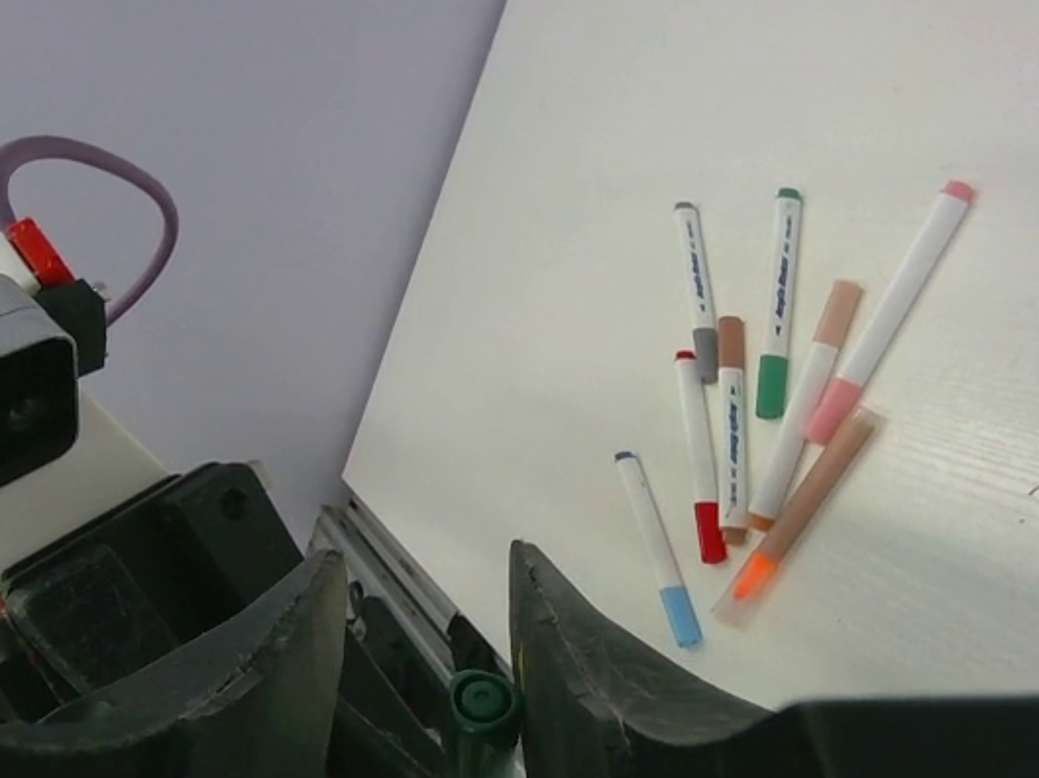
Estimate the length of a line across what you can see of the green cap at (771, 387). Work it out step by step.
Actual size ≈ 3.2 cm
Endpoints: (771, 356), (771, 419)
Size in pixels = 419 − 356 = 63 px
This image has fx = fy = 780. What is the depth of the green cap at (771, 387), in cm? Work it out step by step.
Depth = focal length × actual size ÷ size in pixels = 780 × 3.2 ÷ 63 = 39.6 cm
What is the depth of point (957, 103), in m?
0.333
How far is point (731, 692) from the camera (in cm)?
36.6
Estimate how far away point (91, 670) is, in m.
0.162
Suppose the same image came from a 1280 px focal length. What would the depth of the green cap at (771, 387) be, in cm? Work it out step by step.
Depth = focal length × actual size ÷ size in pixels = 1280 × 3.2 ÷ 63 = 65.0 cm
